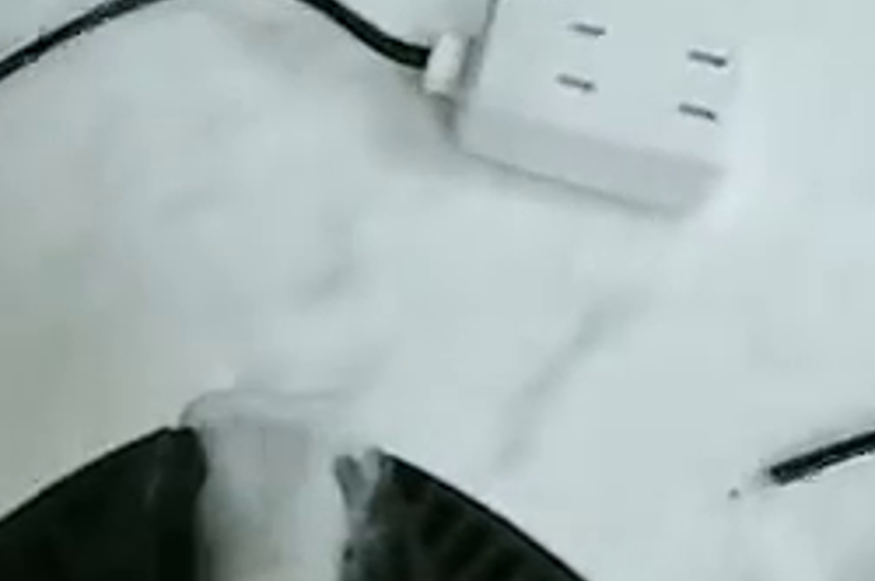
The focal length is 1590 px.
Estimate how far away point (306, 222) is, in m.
0.285
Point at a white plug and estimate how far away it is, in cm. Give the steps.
Pixel: (586, 99)
Endpoints: (430, 57), (728, 135)
Size in the image = √((728 − 430)² + (135 − 57)²) = 308 px
Physical size ≈ 5.3 cm
Depth = focal length × physical size / size in the image = 1590 × 5.3 / 308 = 27.4 cm
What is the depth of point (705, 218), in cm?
28.8
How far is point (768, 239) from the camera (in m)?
0.286
